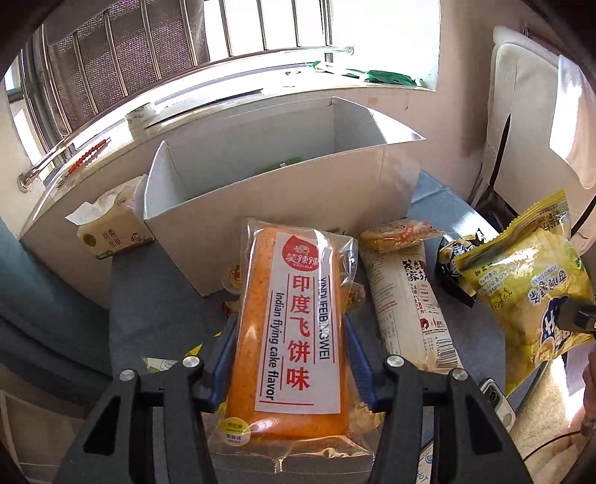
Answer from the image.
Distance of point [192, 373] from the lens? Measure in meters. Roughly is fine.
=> 0.07 meters
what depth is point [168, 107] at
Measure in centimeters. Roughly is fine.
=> 48 centimeters
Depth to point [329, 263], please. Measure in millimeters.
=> 136 millimeters
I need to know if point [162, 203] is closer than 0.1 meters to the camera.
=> no
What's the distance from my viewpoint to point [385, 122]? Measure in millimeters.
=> 245 millimeters
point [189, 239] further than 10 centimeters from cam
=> yes
